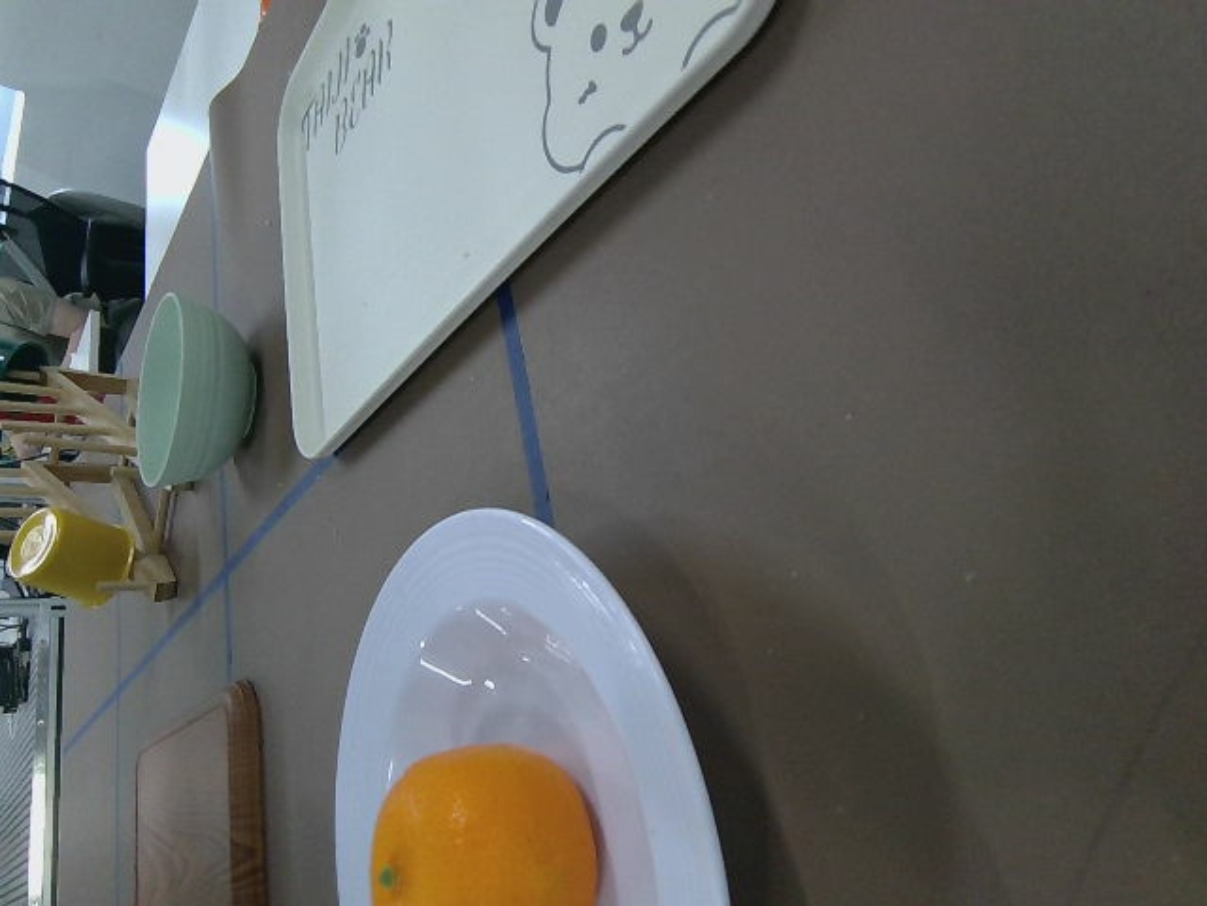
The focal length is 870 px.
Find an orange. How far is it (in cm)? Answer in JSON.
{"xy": [483, 825], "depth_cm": 22.5}
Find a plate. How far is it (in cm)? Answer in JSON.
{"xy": [500, 640], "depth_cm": 28.5}
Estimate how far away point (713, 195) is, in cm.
25.2
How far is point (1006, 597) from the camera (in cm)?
17.3
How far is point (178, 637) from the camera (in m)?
0.721
